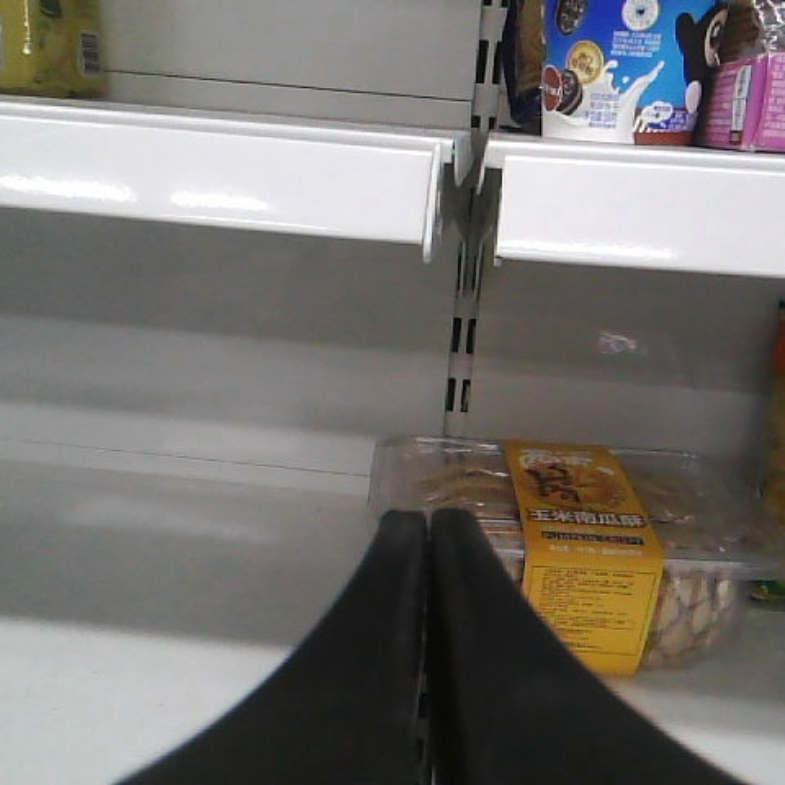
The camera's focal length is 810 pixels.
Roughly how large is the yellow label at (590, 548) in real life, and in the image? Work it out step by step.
True size ≈ 15.0 cm
Edge pixels: (576, 444), (607, 673)
Size in the image = √((607 − 576)² + (673 − 444)²) = 231 px
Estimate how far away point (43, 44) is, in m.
0.480
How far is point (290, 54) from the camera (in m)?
0.577
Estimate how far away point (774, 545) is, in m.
0.458
